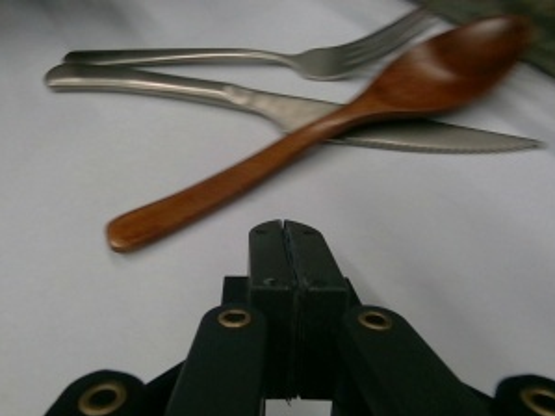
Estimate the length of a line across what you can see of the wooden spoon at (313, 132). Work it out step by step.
Real size ≈ 18.0 cm
Endpoints: (109, 225), (530, 34)
Size in the image = √((530 − 109)² + (225 − 34)²) = 462 px
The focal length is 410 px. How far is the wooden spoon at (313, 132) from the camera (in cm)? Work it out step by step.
Depth = focal length × real size ÷ size in the image = 410 × 18.0 ÷ 462 = 16.0 cm
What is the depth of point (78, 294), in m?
0.15
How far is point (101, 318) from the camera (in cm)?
14.2
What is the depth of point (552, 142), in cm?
14.9
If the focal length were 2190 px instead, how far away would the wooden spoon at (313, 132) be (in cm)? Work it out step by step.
Depth = focal length × real size ÷ size in the image = 2190 × 18.0 ÷ 462 = 85.3 cm
